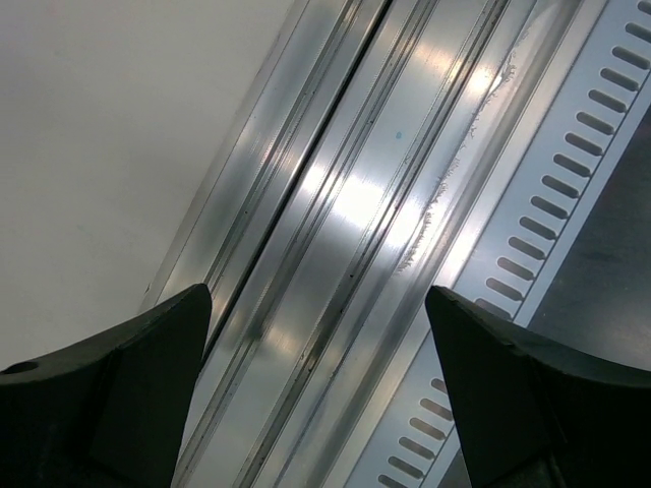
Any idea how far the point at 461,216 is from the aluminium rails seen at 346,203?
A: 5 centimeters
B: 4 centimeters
A: 5 centimeters

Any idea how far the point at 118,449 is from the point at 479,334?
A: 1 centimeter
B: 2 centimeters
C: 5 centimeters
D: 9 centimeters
D: 9 centimeters

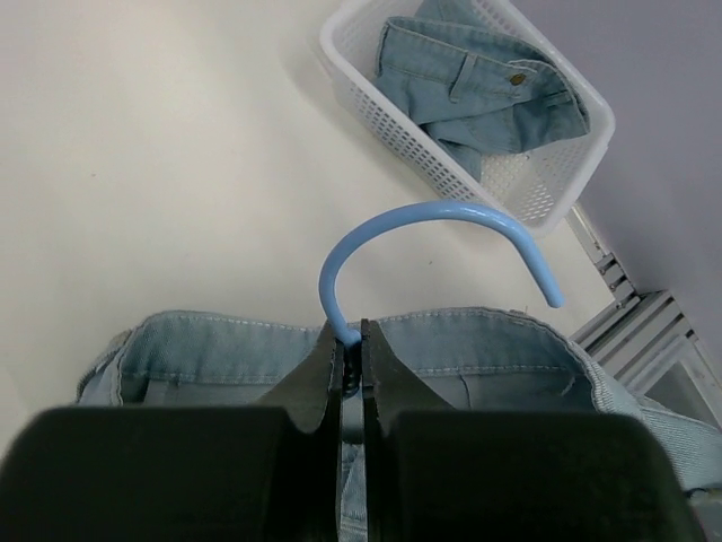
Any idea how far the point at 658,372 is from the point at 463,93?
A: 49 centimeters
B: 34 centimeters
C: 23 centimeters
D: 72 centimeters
A: 49 centimeters

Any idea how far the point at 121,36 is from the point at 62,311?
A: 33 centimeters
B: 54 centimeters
A: 33 centimeters

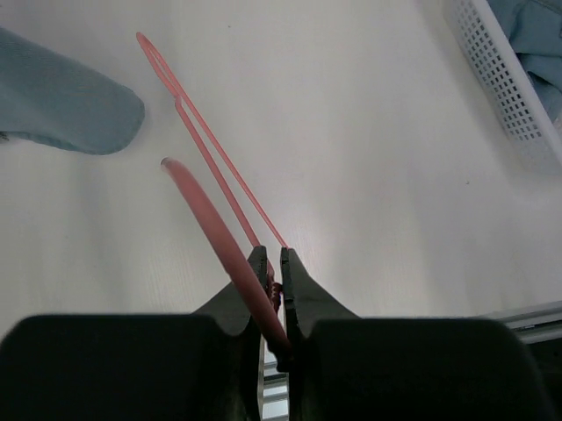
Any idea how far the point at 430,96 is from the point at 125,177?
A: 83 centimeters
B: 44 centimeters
B: 44 centimeters

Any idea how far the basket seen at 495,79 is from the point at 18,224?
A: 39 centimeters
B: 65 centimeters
B: 65 centimeters

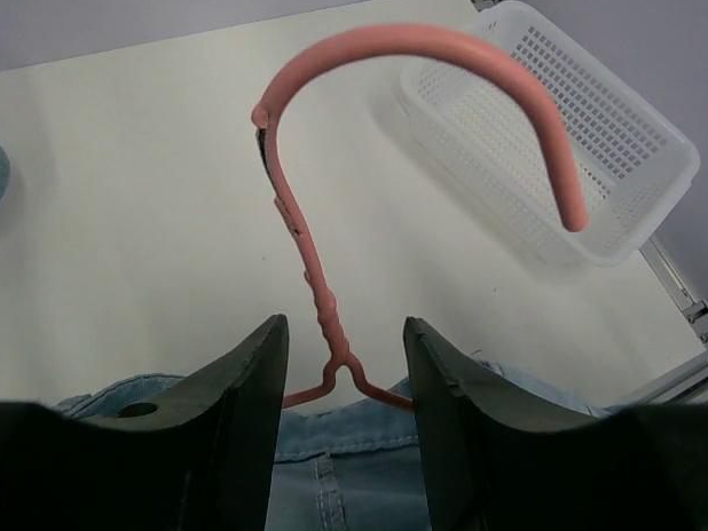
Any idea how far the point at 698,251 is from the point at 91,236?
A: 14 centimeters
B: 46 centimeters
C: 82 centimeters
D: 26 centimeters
C: 82 centimeters

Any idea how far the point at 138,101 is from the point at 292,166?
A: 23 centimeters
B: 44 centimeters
A: 23 centimeters

